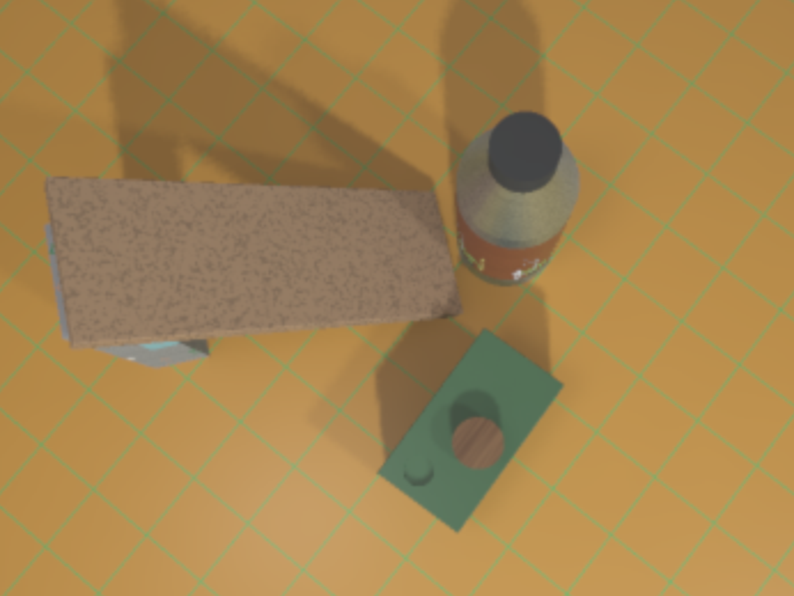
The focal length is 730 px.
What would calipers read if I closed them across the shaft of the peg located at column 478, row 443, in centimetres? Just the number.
2.5
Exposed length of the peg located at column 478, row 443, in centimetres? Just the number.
1.1
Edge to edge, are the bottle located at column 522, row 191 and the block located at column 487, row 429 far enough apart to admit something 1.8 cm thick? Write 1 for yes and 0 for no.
1
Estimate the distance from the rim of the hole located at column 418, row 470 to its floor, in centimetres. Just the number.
0.3
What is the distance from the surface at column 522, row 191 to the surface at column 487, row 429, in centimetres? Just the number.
11.2
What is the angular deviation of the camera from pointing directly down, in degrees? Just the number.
14
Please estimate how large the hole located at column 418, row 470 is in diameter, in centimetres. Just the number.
1.5
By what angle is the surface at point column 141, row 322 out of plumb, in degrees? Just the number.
55
